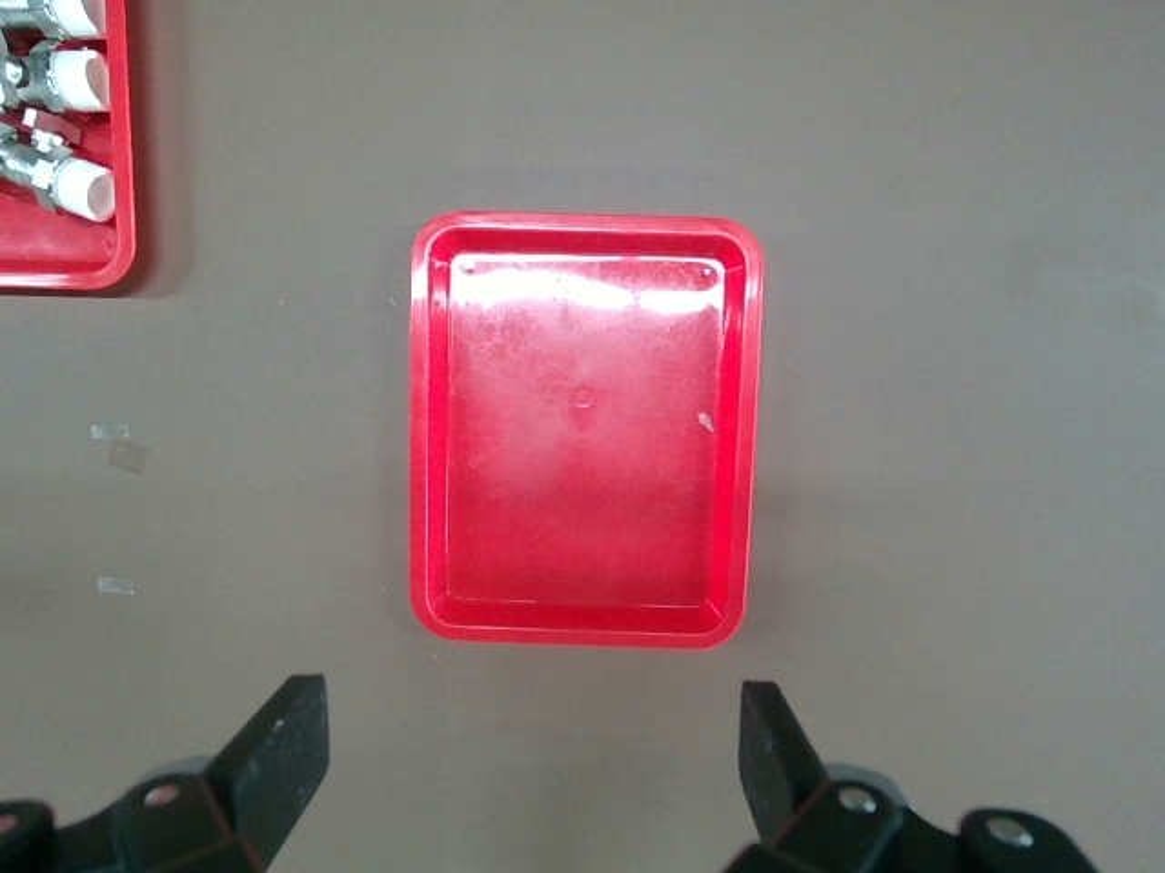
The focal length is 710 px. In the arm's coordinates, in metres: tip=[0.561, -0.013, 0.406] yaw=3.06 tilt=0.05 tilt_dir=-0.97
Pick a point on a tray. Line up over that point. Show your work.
Tray: at (588, 344)
Going straight down, the gripper lands at: (585, 473)
Gap right in the picture ≈ 0.005 m
Gap up in the picture ≈ 0.104 m
Picture right, in the arm's axes = (cos(yaw), sin(yaw)) = (cos(3.06), sin(3.06)) = (-0.997, 0.082)
Picture up, in the arm's axes = (-sin(yaw), cos(yaw)) = (-0.082, -0.997)
Move = gap right × picture right + gap up × picture up = 0.005 × (-0.997, 0.082) + 0.104 × (-0.082, -0.997) = (-0.014, -0.103) m
Goal = tip + move = (0.561, -0.013) + (-0.014, -0.103) = (0.547, -0.116) m
Length of the move = √((-0.014)² + (-0.103)²) = 0.104 m
Lined up before moving (within 0.02 m)? 0.104 ≥ 0.02, so no
